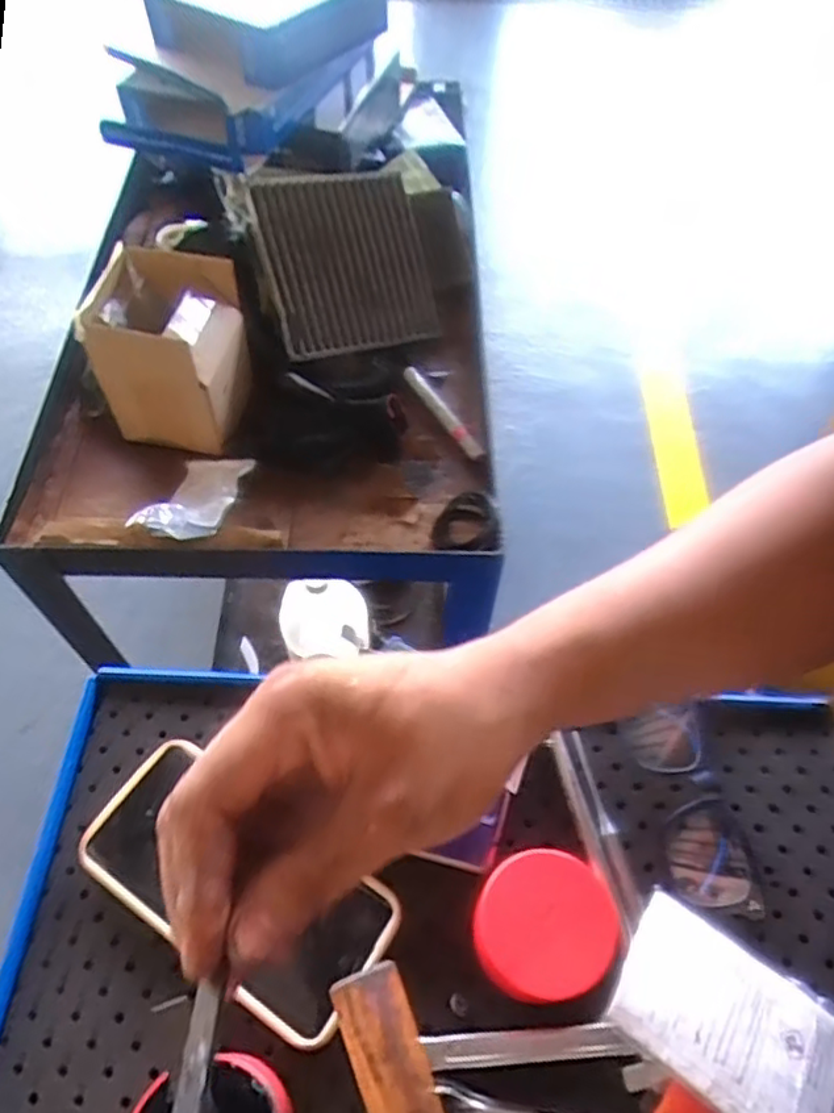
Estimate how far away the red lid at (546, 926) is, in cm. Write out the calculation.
Edges: (546, 848), (546, 1004)
Actual size ≈ 7.5 cm
Size in the image = 1004 − 848 = 156 px
Focal length ≈ 740 px
Distance from the camera = focal length × actual size / size in the image = 740 × 7.5 / 156 = 35.6 cm
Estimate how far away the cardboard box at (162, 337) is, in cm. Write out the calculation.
Edges: (162, 250), (162, 446)
Actual size ≈ 19.5 cm
Size in the image = 446 − 250 = 196 px
Distance from the camera = focal length × actual size / size in the image = 740 × 19.5 / 196 = 73.6 cm
